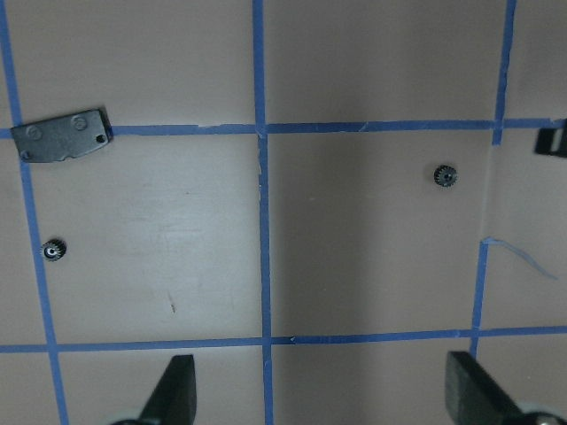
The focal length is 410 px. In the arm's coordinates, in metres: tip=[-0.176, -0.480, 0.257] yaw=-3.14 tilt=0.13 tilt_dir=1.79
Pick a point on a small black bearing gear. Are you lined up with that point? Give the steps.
Small black bearing gear: at (446, 176)
Where the gripper would land: (290, 208)
Offset right in the picture ≈ 0.160 m
Offset up in the picture ≈ 0.033 m
Picture right, in the arm's axes = (cos(yaw), sin(yaw)) = (cos(-3.14), sin(-3.14)) = (-1.000, -0.002)
Picture up, in the arm's axes = (-sin(yaw), cos(yaw)) = (0.002, -1.000)
Move = offset right × picture right + offset up × picture up = 0.160 × (-1.000, -0.002) + 0.033 × (0.002, -1.000) = (-0.160, -0.033) m
Goal = tip + move = (-0.176, -0.480) + (-0.160, -0.033) = (-0.336, -0.513) m
Length of the move = √((-0.160)² + (-0.033)²) = 0.163 m
Lined up (within 0.02 m)? 0.163 ≥ 0.02, so no
